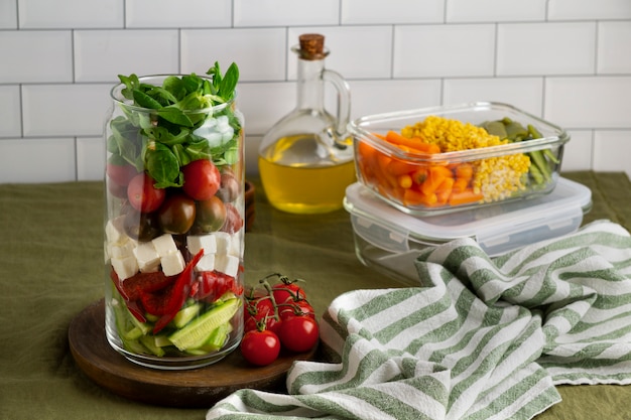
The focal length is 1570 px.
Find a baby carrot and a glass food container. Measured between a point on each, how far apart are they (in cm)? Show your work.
Baby carrot: pixel (411, 143), depth ≈ 130.2 cm
Glass food container: pixel (173, 218), depth ≈ 106.6 cm
Offset in the image plane ≈ 18.6 cm
Depth offset = 130.2 - 106.6 = 23.6 cm
Straight-line distance = √(offset in the image plane² + depth offset²) = √(18.6² + 23.6²) = 30.0 cm
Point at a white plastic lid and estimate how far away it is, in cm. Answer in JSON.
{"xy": [471, 222], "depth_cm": 129.5}
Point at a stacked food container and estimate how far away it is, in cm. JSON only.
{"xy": [457, 182], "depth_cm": 128.6}
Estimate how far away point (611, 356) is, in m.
1.147
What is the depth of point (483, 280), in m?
1.206
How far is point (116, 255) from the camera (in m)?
1.091
